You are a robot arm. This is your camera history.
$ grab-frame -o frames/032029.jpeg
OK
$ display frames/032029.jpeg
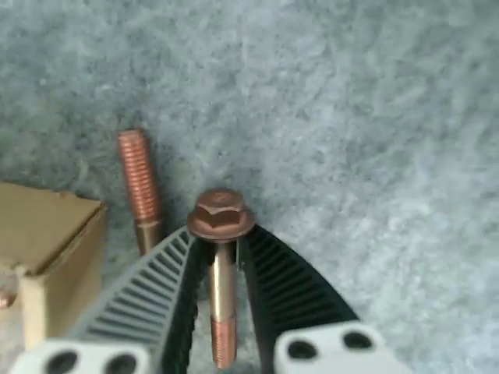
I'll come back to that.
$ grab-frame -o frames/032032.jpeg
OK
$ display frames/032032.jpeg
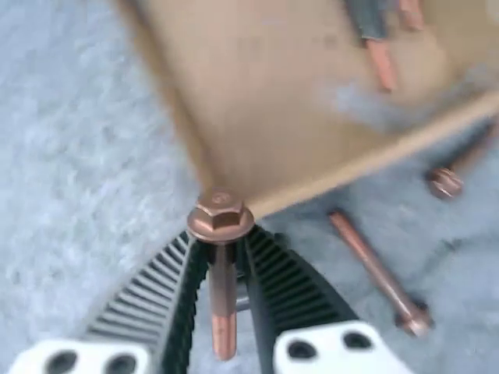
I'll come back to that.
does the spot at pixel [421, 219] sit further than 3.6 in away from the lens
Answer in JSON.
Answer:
{"value": true}
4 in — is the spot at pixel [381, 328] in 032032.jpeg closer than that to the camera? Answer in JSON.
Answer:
{"value": false}
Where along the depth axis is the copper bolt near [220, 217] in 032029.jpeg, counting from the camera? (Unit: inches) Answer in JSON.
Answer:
{"value_in": 4.1}
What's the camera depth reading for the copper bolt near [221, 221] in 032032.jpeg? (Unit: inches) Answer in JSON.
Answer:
{"value_in": 4.3}
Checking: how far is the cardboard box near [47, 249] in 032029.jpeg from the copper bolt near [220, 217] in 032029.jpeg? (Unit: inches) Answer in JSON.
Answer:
{"value_in": 1.8}
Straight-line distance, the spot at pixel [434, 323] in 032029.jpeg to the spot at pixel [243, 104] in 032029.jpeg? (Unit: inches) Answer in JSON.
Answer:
{"value_in": 4.3}
